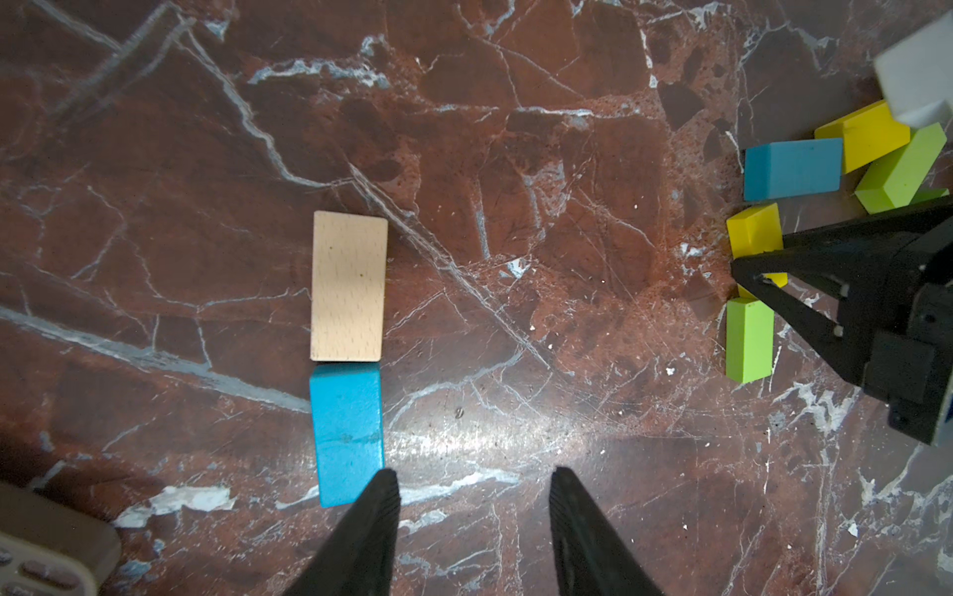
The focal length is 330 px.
What's the remaining forward stroke to the yellow block located at 868,129?
[1] 8.5 cm [2] 66.5 cm [3] 16.8 cm [4] 33.4 cm
Answer:
[3] 16.8 cm
would 7 cm of forward travel leave the gripper short of the blue block located at 792,168
[1] No [2] Yes
Answer:
[2] Yes
Specify the displacement of the fingertips to the bare-wood tan block located at 349,269, resolved along the gripper's left-right, up-down and forward-back axes.
[1] 5.3 cm right, 3.4 cm down and 6.9 cm forward [2] 5.3 cm left, 3.4 cm down and 6.9 cm forward [3] 5.3 cm right, 3.4 cm up and 6.9 cm forward [4] 5.3 cm left, 3.4 cm up and 6.9 cm forward
Answer:
[4] 5.3 cm left, 3.4 cm up and 6.9 cm forward
